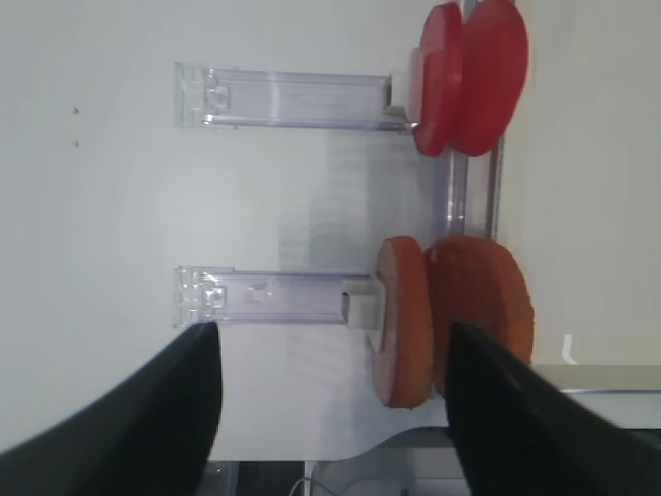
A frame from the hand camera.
pixel 157,360-pixel 237,355 closer to camera = Pixel 157,360
pixel 394,357 depth value = 24.7 centimeters
pixel 114,479 or pixel 447,180 in front = Pixel 114,479
measured distance pixel 370,75 to pixel 237,355 = 20.2 centimeters
pixel 370,75 depth from viewpoint = 32.4 centimeters
true distance pixel 394,357 to pixel 114,479 = 19.4 centimeters
